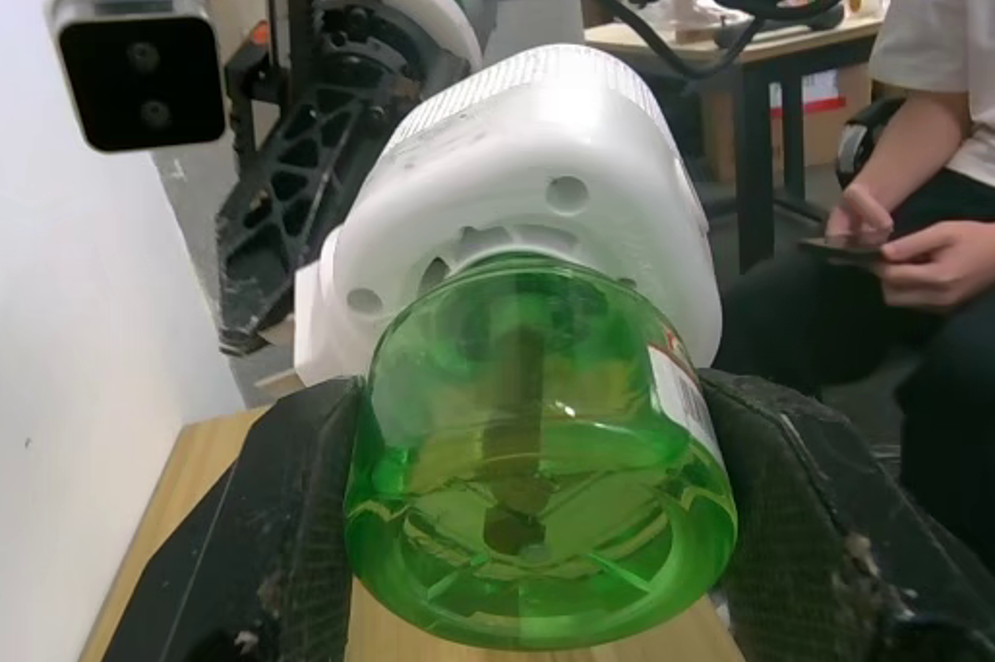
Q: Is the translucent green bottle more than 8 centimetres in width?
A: no
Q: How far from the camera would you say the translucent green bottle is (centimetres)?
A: 7.8 centimetres
